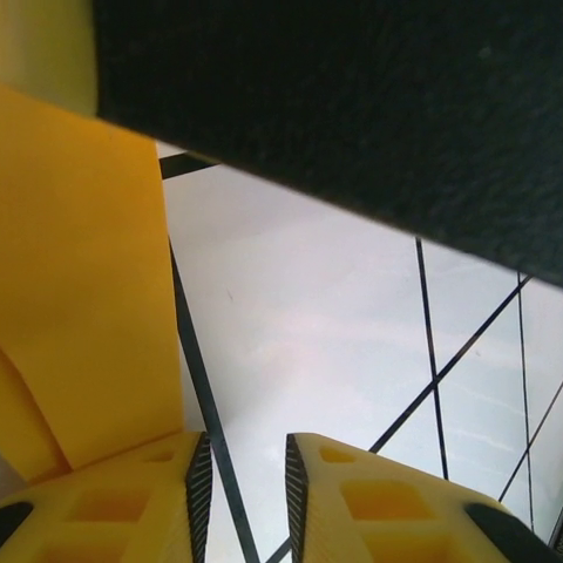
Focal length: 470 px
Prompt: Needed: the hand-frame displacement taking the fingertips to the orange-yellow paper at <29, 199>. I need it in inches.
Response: Move 1.3 inches to the left, 2.1 inches up and 0.0 inches forward.

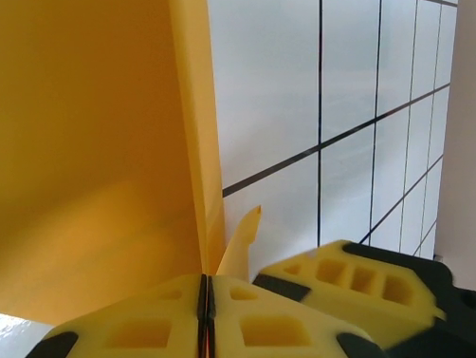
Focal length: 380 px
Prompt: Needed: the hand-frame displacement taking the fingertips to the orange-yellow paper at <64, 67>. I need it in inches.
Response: Move 1.6 inches to the left, 1.9 inches up and 1.4 inches forward.

